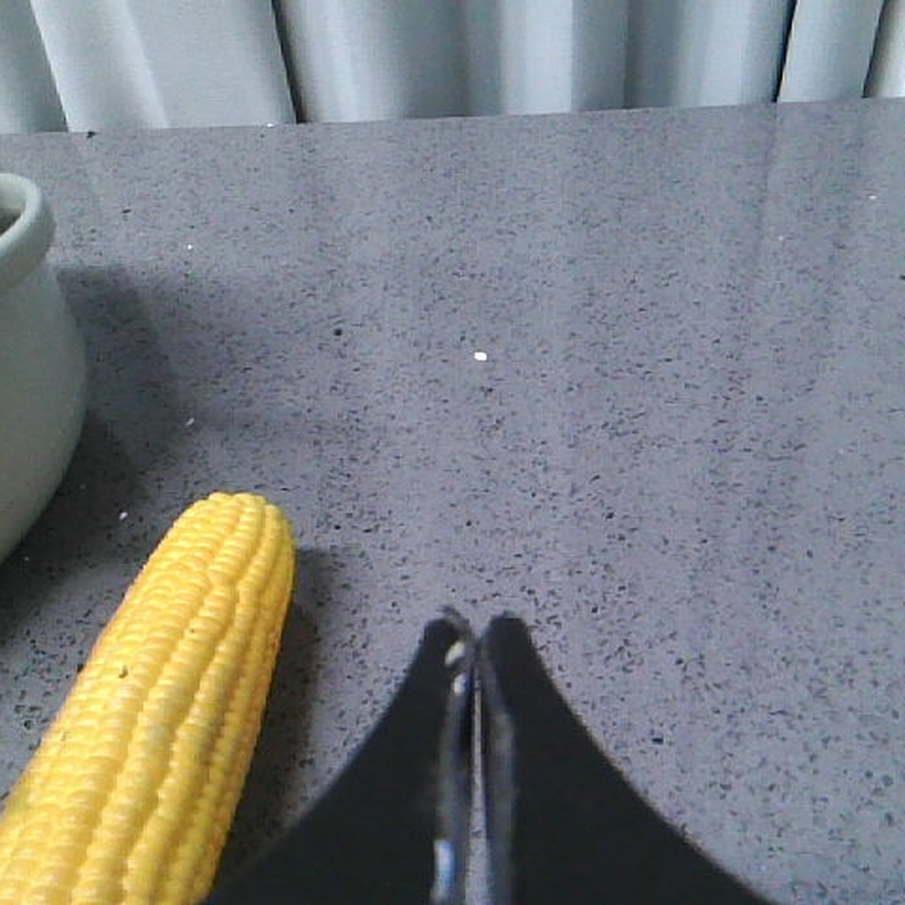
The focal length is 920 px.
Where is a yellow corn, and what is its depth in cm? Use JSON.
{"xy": [115, 819], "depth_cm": 19.4}
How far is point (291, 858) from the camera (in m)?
0.067
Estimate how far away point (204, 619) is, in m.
0.236
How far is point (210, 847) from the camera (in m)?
0.209
